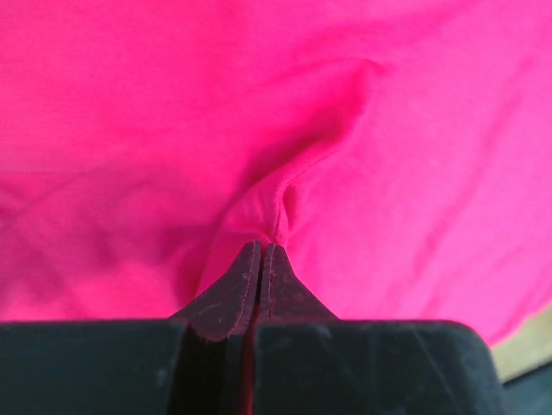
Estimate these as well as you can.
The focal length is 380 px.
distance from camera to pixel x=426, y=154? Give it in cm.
Roughly 19.3 cm.
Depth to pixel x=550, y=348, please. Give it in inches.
I'd estimate 14.4 in.
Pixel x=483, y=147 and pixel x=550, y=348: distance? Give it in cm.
Somewhere around 28.4 cm.
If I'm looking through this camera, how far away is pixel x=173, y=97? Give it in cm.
I'd estimate 13.2 cm.
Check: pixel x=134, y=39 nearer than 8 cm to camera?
No
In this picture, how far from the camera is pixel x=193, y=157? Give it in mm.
I'd say 146 mm.
